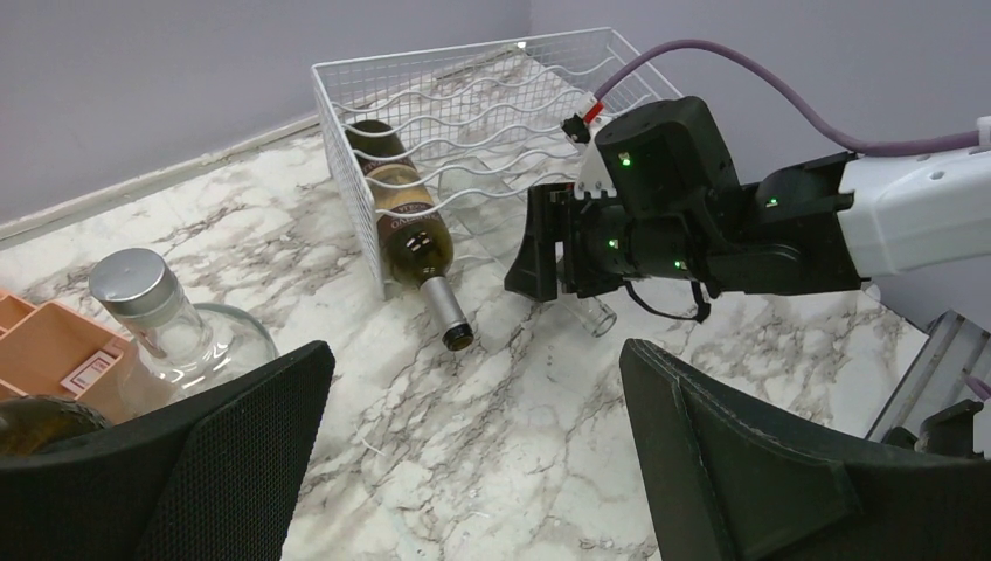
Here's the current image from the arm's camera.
Left or right in the image: which way should the dark bottle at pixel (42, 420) be moved to line up with the gripper? -> Right
In image coordinates, is the end effector's position right of the metal cap at pixel (136, 286)? Answer yes or no. -> Yes
Please state whether the metal cap at pixel (136, 286) is down or up from the dark bottle in the image frame. -> Up
